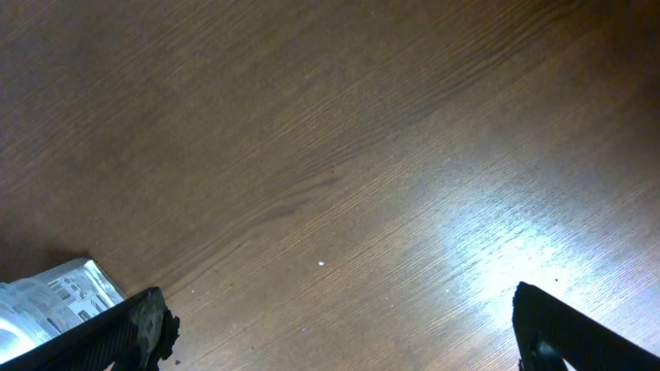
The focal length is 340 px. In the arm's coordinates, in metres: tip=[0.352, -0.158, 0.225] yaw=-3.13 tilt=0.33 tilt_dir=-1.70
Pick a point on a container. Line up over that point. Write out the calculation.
Container: at (48, 302)
Spot straight below the gripper: (316, 195)
Offset right in the picture ≈ -0.206 m
Offset up in the picture ≈ -0.073 m
Picture right, in the arm's axes = (cos(yaw), sin(yaw)) = (cos(-3.13), sin(-3.13)) = (-1.000, -0.012)
Picture up, in the arm's axes = (-sin(yaw), cos(yaw)) = (0.012, -1.000)
Move = offset right × picture right + offset up × picture up = -0.206 × (-1.000, -0.012) + (-0.073) × (0.012, -1.000) = (0.205, 0.075) m
Goal = tip + move = (0.352, -0.158) + (0.205, 0.075) = (0.557, -0.083) m
Distance to move = √(0.205² + 0.075²) = 0.218 m
Lined up to begin with (within 0.02 m)? 0.218 ≥ 0.02, so no
